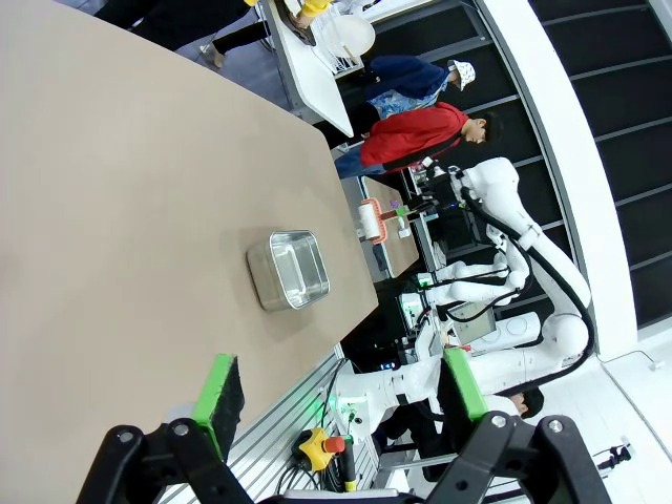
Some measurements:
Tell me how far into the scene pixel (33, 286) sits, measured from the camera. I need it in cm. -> 25.8 centimeters.
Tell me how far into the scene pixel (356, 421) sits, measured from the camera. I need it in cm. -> 102.9 centimeters.
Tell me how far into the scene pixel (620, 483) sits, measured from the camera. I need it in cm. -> 206.6 centimeters.
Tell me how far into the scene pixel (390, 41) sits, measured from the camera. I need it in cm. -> 419.8 centimeters.
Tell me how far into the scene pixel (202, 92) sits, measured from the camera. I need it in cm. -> 59.6 centimeters.
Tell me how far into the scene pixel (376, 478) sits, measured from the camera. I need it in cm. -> 114.4 centimeters.
